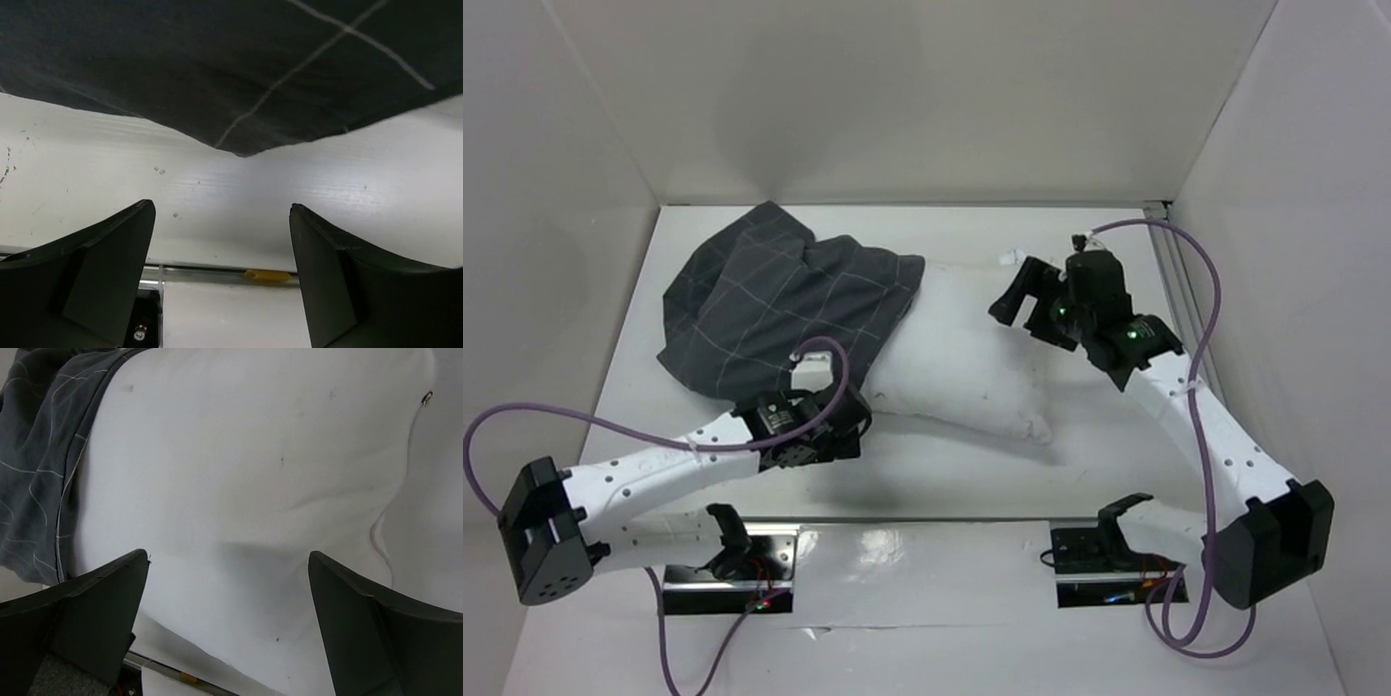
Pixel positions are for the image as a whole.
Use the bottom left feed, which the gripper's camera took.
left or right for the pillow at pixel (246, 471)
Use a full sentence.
For alignment with the pillow at pixel (246, 471), the direction of travel is right.

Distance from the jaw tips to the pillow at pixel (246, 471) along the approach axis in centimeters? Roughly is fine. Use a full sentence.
Along the gripper's pointing direction, the pillow at pixel (246, 471) lies ahead of the fingertips by 7 cm.

